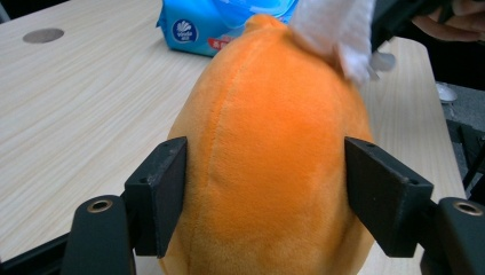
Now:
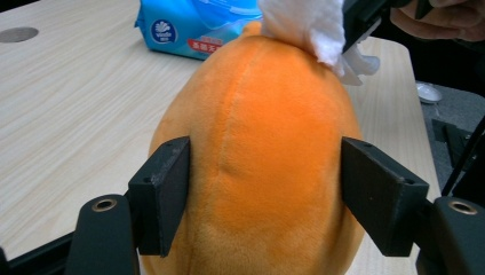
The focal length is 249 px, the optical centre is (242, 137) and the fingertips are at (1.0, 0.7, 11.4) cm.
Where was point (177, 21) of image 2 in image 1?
[199, 20]
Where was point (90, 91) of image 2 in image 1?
[117, 88]
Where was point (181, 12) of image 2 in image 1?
[202, 11]
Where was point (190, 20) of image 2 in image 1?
[211, 19]
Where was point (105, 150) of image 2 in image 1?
[133, 145]
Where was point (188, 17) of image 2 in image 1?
[209, 17]
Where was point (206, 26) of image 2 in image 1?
[226, 26]
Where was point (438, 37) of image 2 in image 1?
[457, 39]
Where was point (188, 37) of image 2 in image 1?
[208, 36]
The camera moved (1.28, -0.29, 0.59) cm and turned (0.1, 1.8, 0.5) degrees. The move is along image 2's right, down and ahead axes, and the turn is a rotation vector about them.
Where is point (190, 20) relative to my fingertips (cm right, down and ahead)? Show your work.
In image 1: (211, 19)
Lens distortion: small
Without the rotation = (211, 19) rotated by (-0.1, -1.8, -0.5) degrees = (202, 19)
Disparity in x = 202 − 190 = 12 px
Pixels from centre = 202 − 242 = -40 px
Depth = (focal length × move right − pixels from centre × move ahead) ÷ disparity = (249 × 1.28 − (-40) × 0.59) ÷ 12 = (318.72 − (-23.6)) ÷ 12 = 342.32 ÷ 12 = 28.5 cm
Right of the camera ≈ -6.0 cm
Down from the camera ≈ -13.6 cm
From the fingertips = (right, down, depth) − fingertips = (-6.0, -13.6, 28.5) − (1.0, 0.7, 11.4) = (-7.0, -14.3, 17.1) cm
Between the fingers? no
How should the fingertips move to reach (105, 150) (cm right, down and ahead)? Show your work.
In image 1: (133, 145)
Lens distortion: small
Without the rotation = (133, 145) rotated by (-0.1, -1.8, -0.5) degrees = (124, 147)
Disparity in x = 124 − 105 = 19 px
Pixels from centre = 124 − 242 = -118 px
Depth = (focal length × move right − pixels from centre × move ahead) ÷ disparity = (249 × 1.28 − (-118) × 0.59) ÷ 19 = (318.72 − (-69.62)) ÷ 19 = 388.34 ÷ 19 = 20.4 cm
Right of the camera = (x − centre x) × depth ÷ focal length = (105 − 242) × 20.4 ÷ 249 = -11.2 cm
Down from the camera = (y − centre y) × depth ÷ focal length = (150 − 137) × 20.4 ÷ 249 = 1.1 cm
From the fingertips = (right, down, depth) − fingertips = (-11.2, 1.1, 20.4) − (1.0, 0.7, 11.4) = (-12.2, 0.4, 9.0) cm
Between the fingers? no
